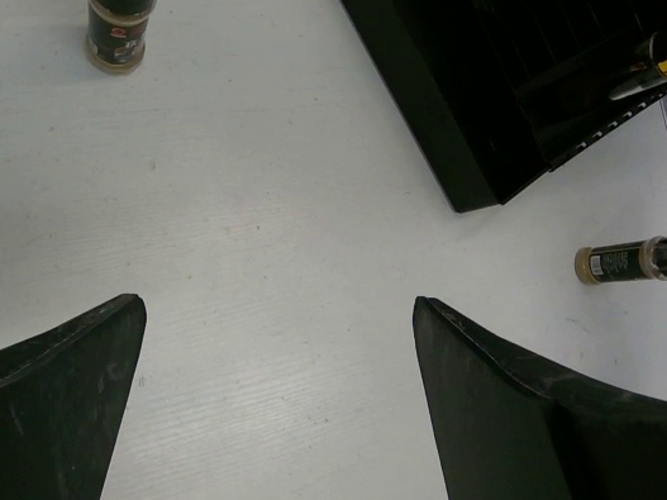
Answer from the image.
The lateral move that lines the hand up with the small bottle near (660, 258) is 32.4cm right.
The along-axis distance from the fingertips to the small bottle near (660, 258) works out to 18.8cm.
